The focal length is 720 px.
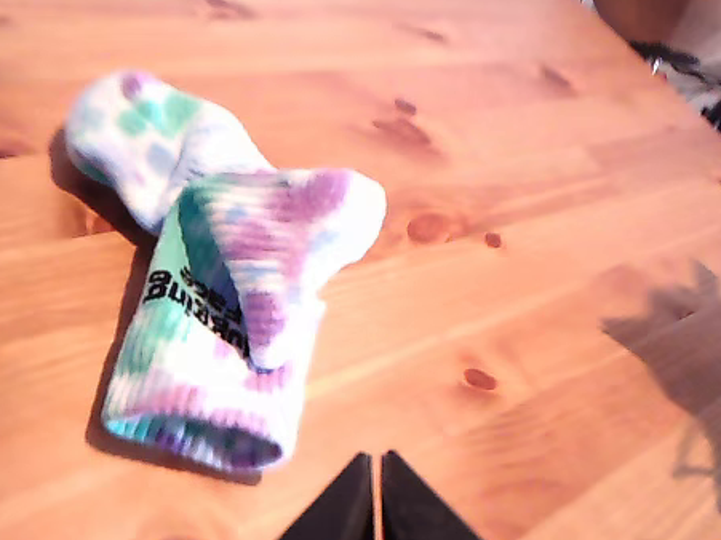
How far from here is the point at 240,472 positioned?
0.250 m

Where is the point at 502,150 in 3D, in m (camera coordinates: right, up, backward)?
(0.093, 0.077, -0.479)

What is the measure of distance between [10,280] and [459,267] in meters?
0.214

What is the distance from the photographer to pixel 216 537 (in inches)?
9.21

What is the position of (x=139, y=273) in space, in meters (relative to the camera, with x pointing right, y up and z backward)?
(-0.090, -0.002, -0.294)

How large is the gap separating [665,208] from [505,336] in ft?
0.745

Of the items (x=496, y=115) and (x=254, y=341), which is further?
(x=496, y=115)

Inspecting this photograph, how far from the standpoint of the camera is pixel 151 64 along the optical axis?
388 mm

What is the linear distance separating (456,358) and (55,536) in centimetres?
18.7

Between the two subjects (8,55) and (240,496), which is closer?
(240,496)

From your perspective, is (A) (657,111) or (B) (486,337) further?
(A) (657,111)

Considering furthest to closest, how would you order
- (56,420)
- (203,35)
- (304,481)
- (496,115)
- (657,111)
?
1. (657,111)
2. (496,115)
3. (203,35)
4. (304,481)
5. (56,420)

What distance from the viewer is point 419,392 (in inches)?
12.31

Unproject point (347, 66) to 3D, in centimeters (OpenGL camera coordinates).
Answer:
(-0.8, 12.9, -46.9)

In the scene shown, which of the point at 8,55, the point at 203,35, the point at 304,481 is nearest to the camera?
the point at 304,481

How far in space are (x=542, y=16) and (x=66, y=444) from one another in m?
0.575

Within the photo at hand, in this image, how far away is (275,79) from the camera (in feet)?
1.397

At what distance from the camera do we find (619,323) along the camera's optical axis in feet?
1.333

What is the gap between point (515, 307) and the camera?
0.379m

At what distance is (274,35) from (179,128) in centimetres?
16.0

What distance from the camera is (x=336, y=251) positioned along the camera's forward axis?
0.270 m

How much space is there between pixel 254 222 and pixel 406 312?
10.3 centimetres

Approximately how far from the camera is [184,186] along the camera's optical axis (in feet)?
0.966
